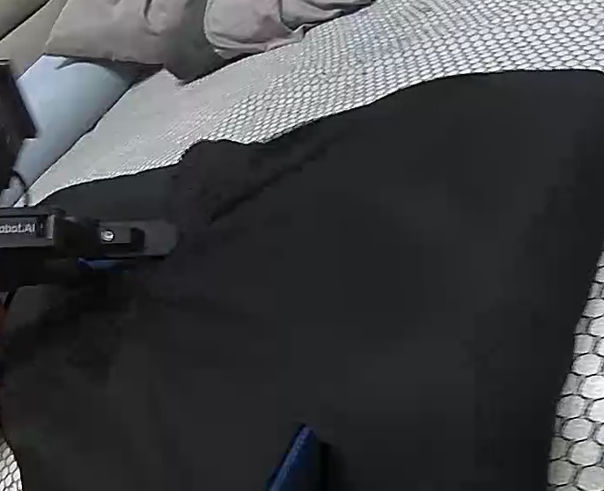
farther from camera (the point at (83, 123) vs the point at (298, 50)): point at (83, 123)
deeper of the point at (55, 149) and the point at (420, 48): point at (55, 149)
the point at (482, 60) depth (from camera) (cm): 35.3
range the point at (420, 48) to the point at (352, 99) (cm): 8.2
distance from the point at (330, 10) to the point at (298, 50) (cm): 8.0
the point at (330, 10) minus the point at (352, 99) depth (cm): 22.7
